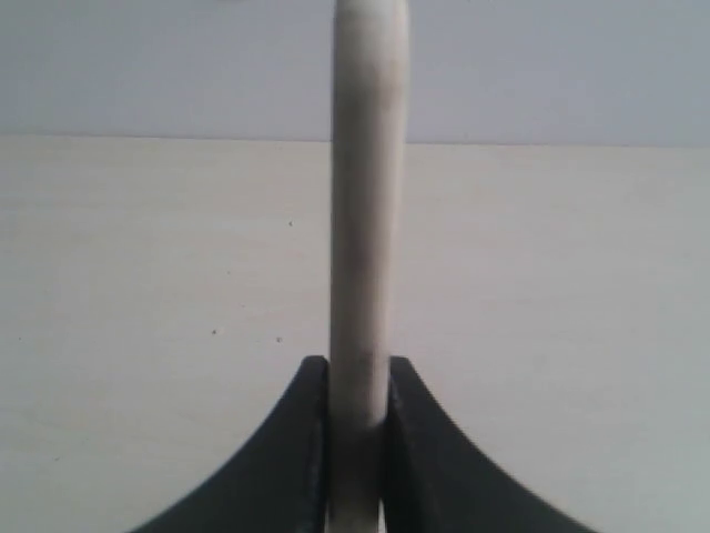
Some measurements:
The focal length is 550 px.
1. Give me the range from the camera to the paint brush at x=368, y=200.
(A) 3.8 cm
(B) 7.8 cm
B
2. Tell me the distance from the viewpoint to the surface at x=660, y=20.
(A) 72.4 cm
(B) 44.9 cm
B
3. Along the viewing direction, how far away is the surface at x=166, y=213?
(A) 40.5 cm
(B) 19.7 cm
A
